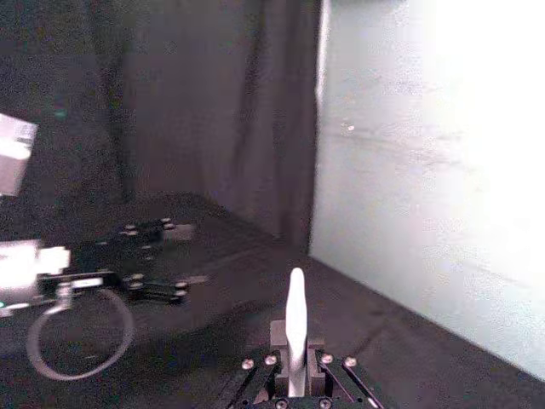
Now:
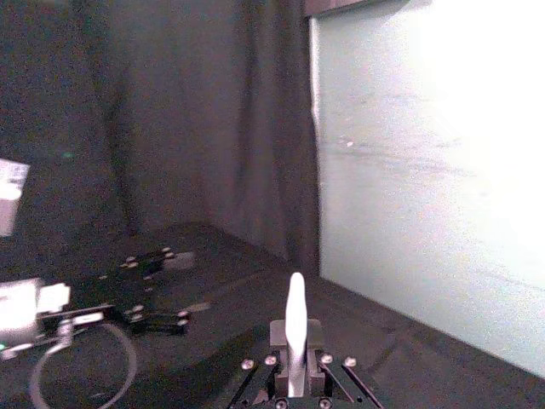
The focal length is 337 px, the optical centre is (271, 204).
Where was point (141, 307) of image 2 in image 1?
[140, 275]
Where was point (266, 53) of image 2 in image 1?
[274, 25]
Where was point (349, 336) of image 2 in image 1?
[340, 316]
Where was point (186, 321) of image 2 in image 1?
[183, 292]
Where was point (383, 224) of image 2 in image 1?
[377, 210]
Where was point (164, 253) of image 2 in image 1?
[164, 223]
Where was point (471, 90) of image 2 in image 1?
[479, 84]
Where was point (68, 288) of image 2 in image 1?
[68, 251]
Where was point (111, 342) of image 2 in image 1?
[105, 308]
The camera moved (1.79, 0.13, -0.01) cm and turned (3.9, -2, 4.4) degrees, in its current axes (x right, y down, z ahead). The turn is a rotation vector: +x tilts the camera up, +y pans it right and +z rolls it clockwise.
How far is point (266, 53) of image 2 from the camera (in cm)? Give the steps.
In image 1: (274, 25)
Lens distortion: small
Without the rotation = (274, 25) rotated by (-3.9, 2, -4.4) degrees = (273, 53)
Parallax in x = 273 − 266 = 7 px, too small to triangulate
Estimated depth ≈ 80.6 cm
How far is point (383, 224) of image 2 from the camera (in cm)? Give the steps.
In image 1: (377, 210)
Lens distortion: small
Without the rotation = (377, 210) rotated by (-3.9, 2, -4.4) degrees = (391, 224)
Parallax in x = 391 − 383 = 8 px, too small to triangulate
Estimated depth ≈ 81.2 cm
